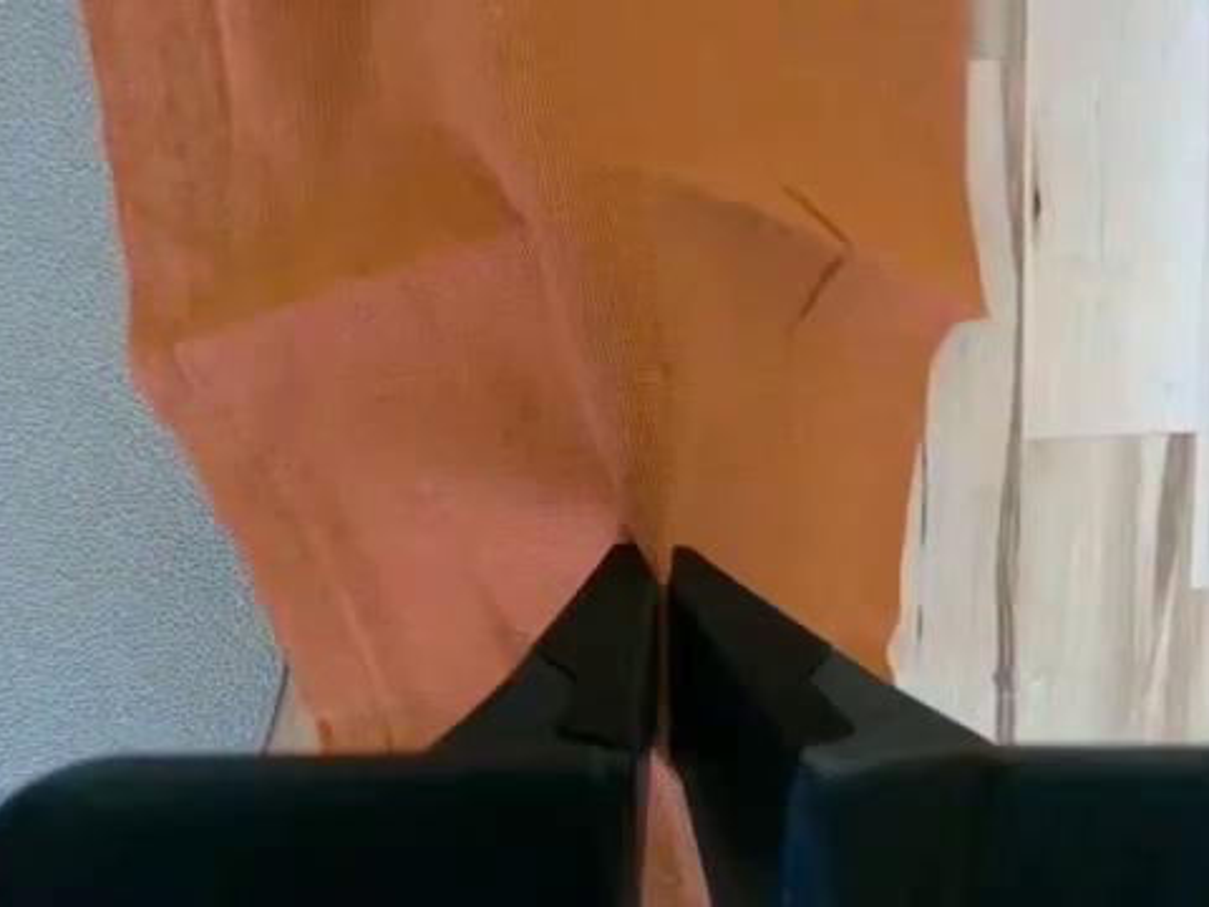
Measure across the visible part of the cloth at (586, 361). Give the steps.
Real size ≈ 16.9 cm
Endpoints: (137, 378), (933, 349)
Size in the image = sqrt((933 - 137)^2 + (378 - 349)^2) = 797 px
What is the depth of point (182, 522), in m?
0.171
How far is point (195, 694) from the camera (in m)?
0.174
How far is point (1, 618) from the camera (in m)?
0.169
